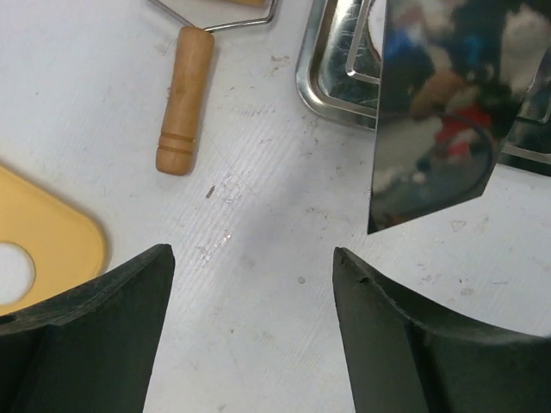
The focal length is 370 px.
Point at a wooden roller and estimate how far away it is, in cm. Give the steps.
Location: (195, 49)
Edges: (171, 173), (198, 29)
Size in pixels = √((198 − 171)² + (173 − 29)²) = 147 px
Actual size ≈ 11.4 cm
Distance = focal length × actual size / size in pixels = 370 × 11.4 / 147 = 28.7 cm
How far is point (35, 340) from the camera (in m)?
0.06
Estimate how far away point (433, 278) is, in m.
0.32
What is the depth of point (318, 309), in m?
0.33
